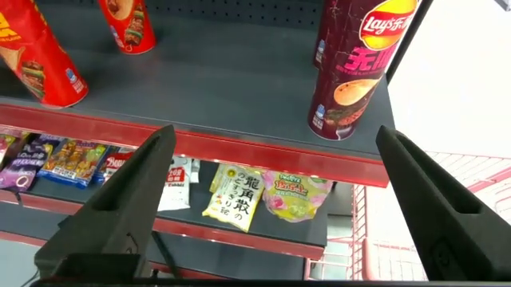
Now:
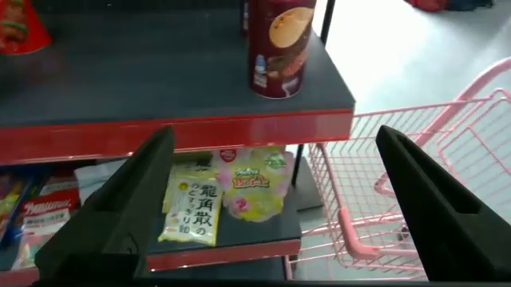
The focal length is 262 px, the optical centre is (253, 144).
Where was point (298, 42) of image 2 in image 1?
[357, 102]
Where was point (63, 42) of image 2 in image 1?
[164, 45]
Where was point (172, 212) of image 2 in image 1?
[218, 193]
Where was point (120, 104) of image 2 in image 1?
[200, 116]
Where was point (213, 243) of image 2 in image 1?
[246, 229]
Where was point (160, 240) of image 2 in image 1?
[203, 214]
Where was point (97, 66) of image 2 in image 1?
[187, 75]
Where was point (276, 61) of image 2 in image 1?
[335, 113]
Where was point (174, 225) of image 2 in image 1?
[217, 205]
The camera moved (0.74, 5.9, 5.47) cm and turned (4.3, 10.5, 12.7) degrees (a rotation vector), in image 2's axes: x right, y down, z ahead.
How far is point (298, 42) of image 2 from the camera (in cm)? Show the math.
In image 1: (357, 102)
Lens distortion: small
Corrected for the turn = (357, 102) rotated by (-4.3, -10.5, -12.7) degrees = (295, 108)
Disparity in y = 108 - 42 = 66 px
Pixels from centre = 108 - 144 = -36 px
Depth = (focal length * move down - pixels from centre * move ahead) / disparity = (262 * 5.9 - (-36) * 5.47) / 66 = (1545.8 - (-196.92)) / 66 = 1742.72 / 66 = 26.4 cm
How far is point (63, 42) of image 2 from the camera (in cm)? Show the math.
In image 1: (164, 45)
Lens distortion: small
Corrected for the turn = (164, 45) rotated by (-4.3, -10.5, -12.7) degrees = (90, 88)
Disparity in y = 88 - 42 = 46 px
Pixels from centre = 88 - 144 = -56 px
Depth = (focal length * move down - pixels from centre * move ahead) / disparity = (262 * 5.9 - (-56) * 5.47) / 46 = (1545.8 - (-306.32)) / 46 = 1852.12 / 46 = 40.3 cm
